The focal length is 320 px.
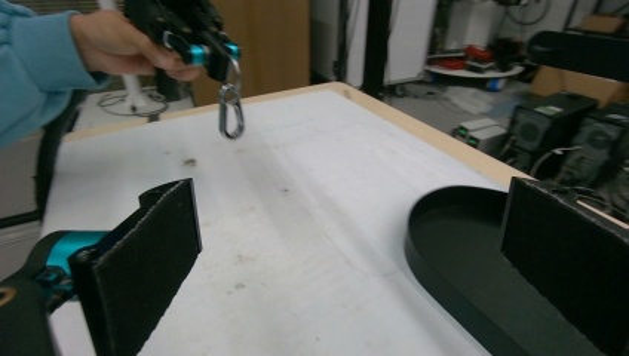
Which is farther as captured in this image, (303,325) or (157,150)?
(157,150)

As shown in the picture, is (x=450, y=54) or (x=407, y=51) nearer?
(x=407, y=51)

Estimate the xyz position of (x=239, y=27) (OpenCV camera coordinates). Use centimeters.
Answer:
(-43.9, -88.3, 189.1)

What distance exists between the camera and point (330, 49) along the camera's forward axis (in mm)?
2375

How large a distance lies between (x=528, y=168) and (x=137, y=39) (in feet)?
5.357

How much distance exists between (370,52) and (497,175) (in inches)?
44.69

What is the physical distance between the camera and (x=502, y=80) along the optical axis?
8.528 ft

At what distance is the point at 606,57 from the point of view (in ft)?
0.734

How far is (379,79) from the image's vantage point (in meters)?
1.493

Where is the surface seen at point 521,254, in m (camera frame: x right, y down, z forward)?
(0.051, 0.019, 0.079)

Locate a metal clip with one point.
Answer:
[230,111]

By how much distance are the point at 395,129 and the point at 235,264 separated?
361 mm

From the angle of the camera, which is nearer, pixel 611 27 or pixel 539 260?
pixel 539 260

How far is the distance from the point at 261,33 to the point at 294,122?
5.324ft

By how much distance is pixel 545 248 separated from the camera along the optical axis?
73 millimetres

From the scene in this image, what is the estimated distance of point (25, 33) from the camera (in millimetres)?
305

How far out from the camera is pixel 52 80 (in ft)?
1.066

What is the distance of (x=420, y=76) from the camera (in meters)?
2.713
